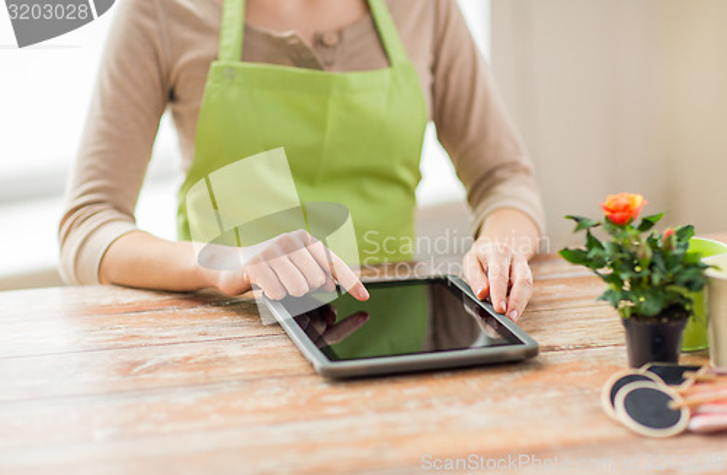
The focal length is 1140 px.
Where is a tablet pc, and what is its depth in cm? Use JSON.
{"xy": [402, 329], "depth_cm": 124.9}
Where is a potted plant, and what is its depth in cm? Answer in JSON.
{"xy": [641, 275], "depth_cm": 108.9}
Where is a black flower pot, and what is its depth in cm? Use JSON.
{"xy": [653, 340], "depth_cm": 112.3}
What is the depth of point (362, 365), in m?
1.135
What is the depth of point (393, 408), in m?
1.074
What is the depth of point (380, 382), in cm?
113.4
